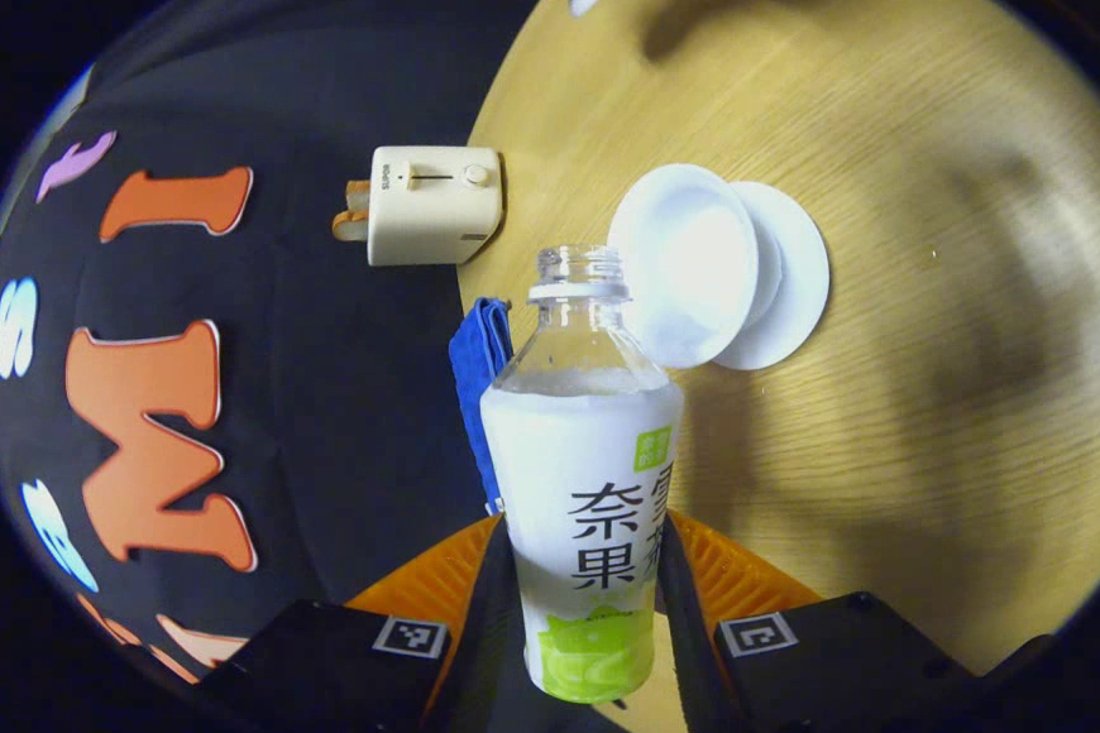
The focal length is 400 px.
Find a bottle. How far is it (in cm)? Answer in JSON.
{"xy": [580, 399], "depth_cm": 9.3}
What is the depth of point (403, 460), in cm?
50.2
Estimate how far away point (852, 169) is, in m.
0.119
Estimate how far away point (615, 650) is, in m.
0.103
